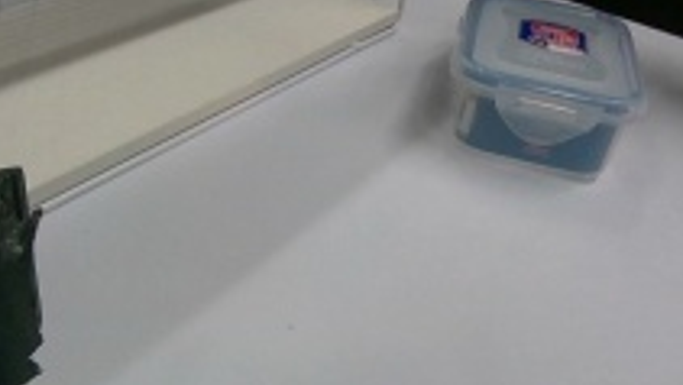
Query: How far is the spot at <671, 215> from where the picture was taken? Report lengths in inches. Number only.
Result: 14.0
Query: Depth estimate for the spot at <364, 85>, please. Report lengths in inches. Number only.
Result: 16.6
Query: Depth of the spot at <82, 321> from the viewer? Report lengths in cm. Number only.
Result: 24.8
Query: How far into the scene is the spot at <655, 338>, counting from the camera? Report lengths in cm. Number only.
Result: 28.4
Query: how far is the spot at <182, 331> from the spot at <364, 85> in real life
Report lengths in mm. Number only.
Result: 216
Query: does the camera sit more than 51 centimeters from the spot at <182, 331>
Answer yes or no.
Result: no
